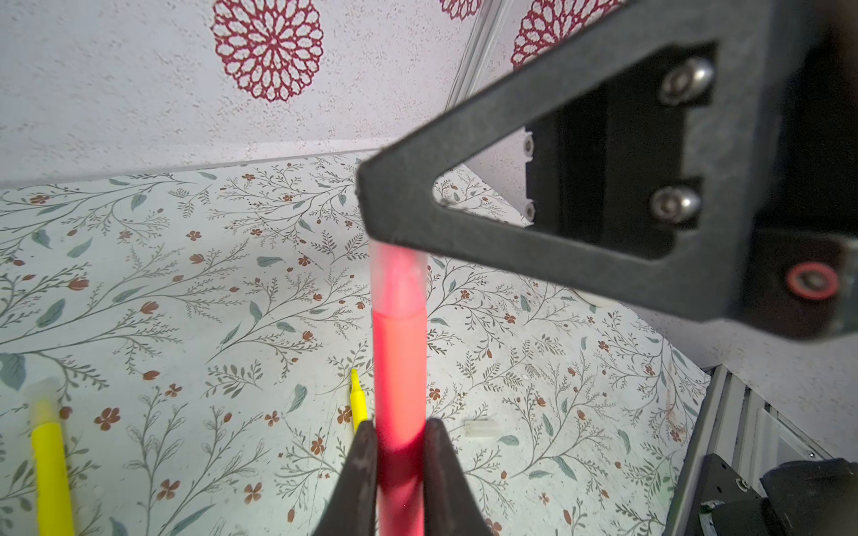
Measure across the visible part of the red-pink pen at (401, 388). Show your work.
Real span ≈ 1.5 cm
Edges: (375, 388), (426, 388)
Span in pixels = 426 - 375 = 51 px
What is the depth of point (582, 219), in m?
0.088
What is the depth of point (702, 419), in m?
0.440
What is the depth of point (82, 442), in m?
0.239
